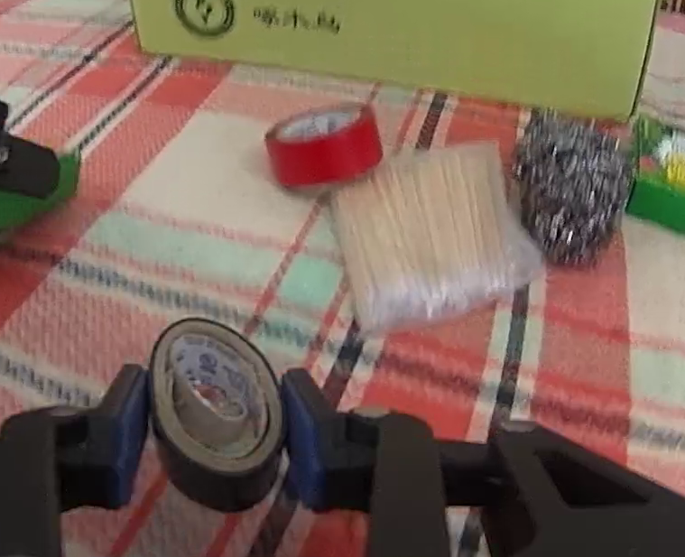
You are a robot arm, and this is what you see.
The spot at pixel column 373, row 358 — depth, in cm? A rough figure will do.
about 21 cm
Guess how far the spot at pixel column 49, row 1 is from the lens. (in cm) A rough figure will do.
about 42 cm
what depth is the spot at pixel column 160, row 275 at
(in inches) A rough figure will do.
about 9 in
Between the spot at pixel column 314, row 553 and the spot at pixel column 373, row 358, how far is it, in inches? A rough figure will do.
about 3 in
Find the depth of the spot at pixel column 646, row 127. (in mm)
about 283 mm
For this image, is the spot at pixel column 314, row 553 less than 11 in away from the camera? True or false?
true
